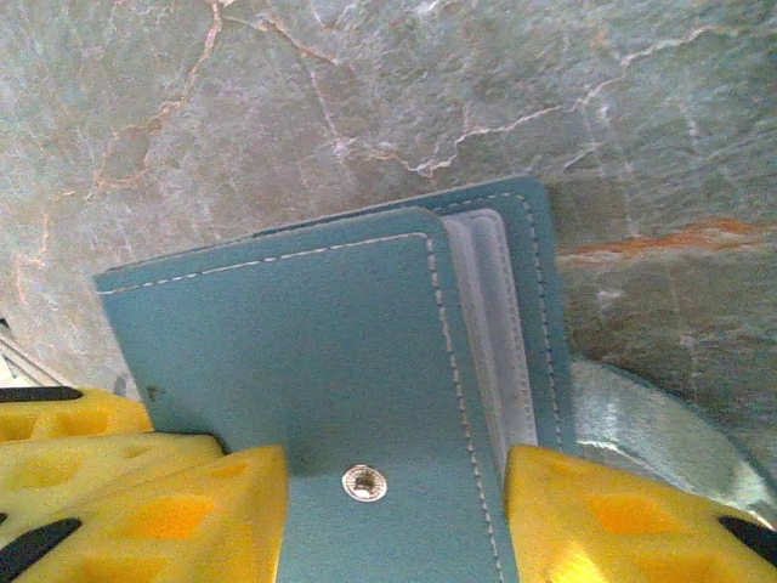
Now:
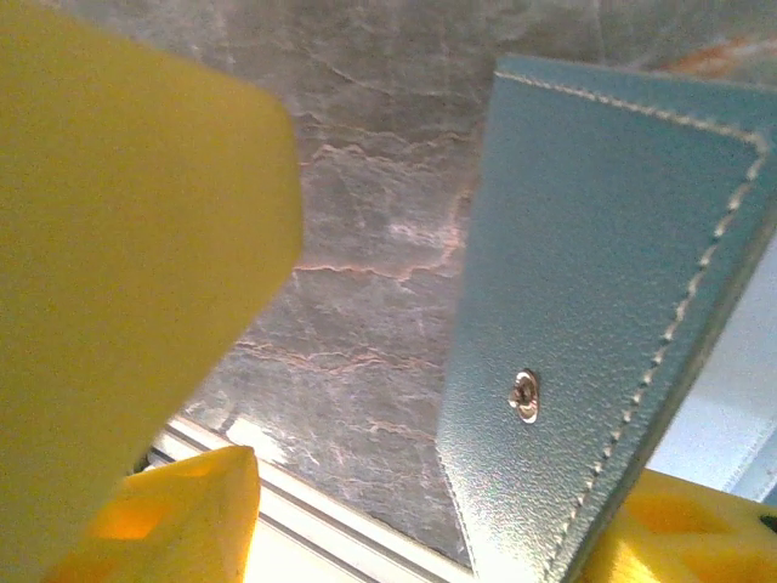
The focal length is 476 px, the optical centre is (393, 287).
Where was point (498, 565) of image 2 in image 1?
out of view
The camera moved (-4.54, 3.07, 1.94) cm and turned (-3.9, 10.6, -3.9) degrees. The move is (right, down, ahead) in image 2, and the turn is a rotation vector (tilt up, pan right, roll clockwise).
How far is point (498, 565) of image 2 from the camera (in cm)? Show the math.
In image 1: out of view, so can't triangulate
Estimated depth ≈ 9.2 cm
